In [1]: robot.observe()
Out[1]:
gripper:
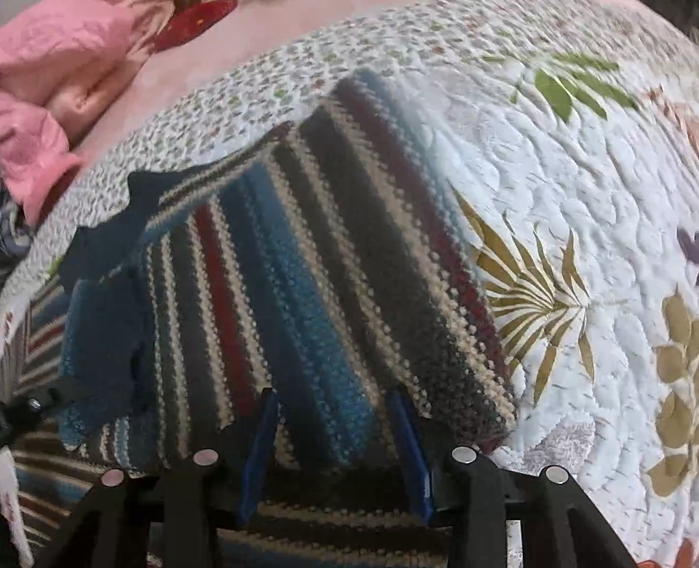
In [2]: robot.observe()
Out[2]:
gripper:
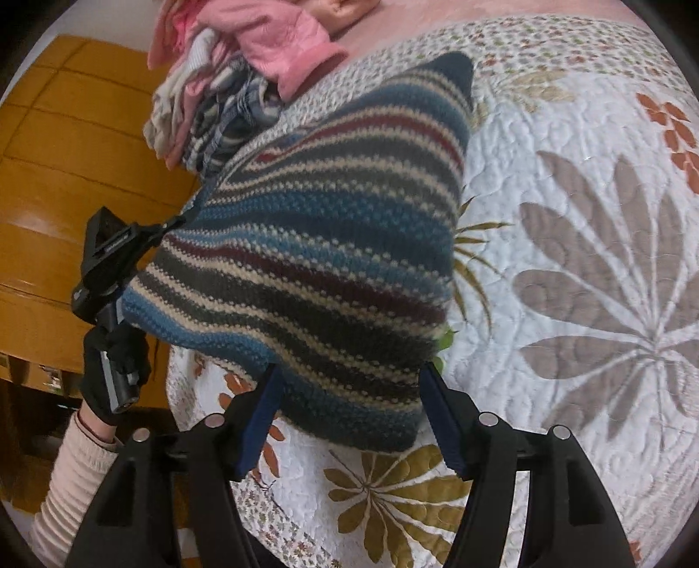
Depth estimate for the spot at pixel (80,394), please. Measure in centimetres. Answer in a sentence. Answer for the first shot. I'd estimate 14.5 cm.
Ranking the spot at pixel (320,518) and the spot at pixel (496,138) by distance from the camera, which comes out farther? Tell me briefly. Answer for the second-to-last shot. Farther: the spot at pixel (496,138)
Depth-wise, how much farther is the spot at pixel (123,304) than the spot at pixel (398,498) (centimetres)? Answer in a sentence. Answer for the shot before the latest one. The spot at pixel (123,304) sits 7.7 cm further back.
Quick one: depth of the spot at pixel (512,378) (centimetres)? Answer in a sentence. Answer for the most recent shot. It's 13.6 cm away.
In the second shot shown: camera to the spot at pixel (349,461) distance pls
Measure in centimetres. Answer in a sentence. I'd say 19.2 cm.
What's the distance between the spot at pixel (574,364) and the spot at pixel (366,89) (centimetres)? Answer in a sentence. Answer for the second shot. It's about 35.5 cm.
